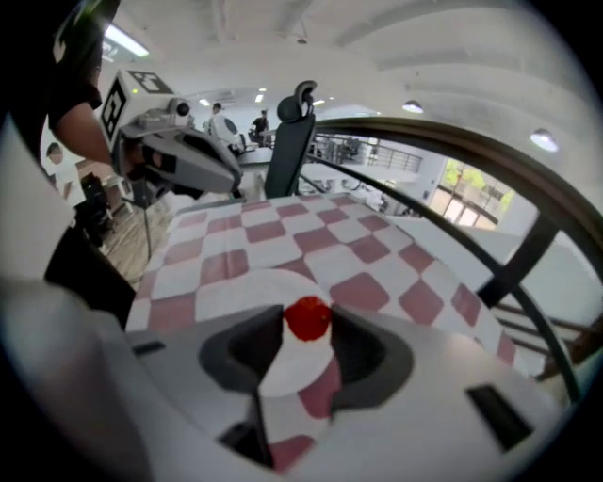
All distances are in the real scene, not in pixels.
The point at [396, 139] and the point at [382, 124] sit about 8 centimetres from each other.
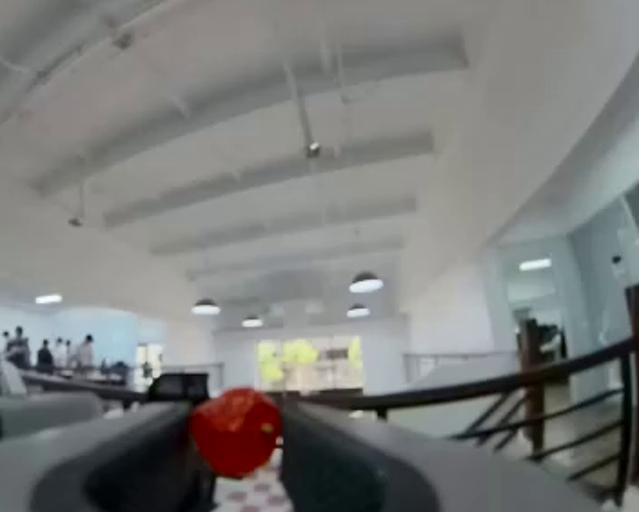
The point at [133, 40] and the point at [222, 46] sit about 86 centimetres from each other.
